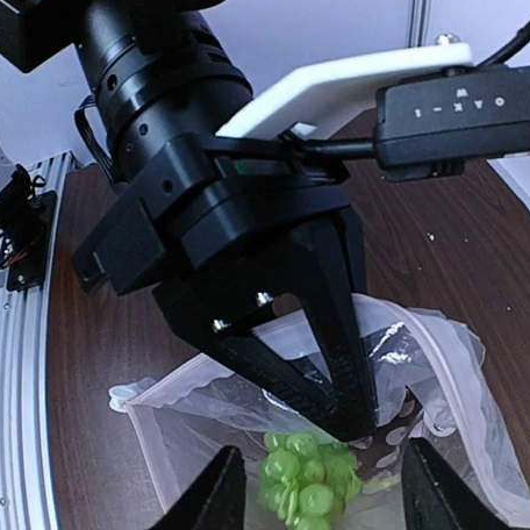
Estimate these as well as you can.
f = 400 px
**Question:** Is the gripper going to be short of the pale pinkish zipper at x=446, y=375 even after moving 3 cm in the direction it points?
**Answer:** no

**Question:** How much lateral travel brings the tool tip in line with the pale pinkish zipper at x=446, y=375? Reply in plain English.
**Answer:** Should be 3.6 cm right.

